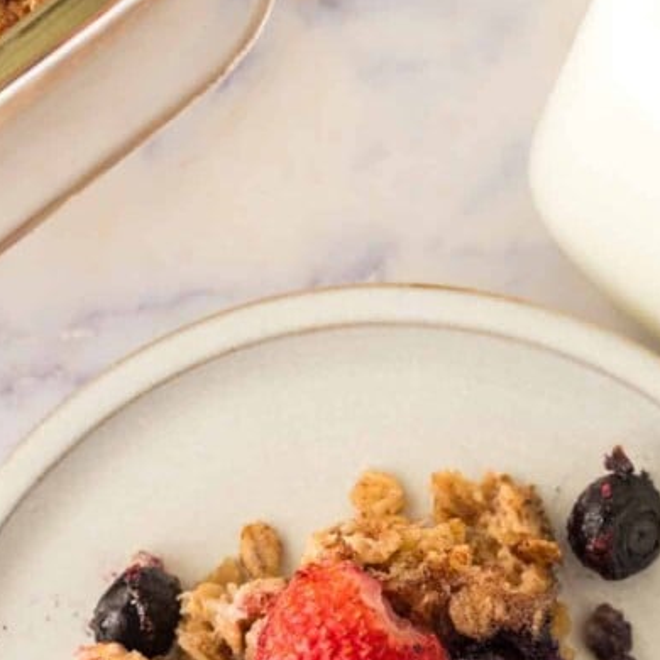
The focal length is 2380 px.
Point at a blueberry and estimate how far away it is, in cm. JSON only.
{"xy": [618, 522], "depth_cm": 38.8}
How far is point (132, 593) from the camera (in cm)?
39.2
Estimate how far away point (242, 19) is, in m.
0.408
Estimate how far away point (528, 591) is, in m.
0.380
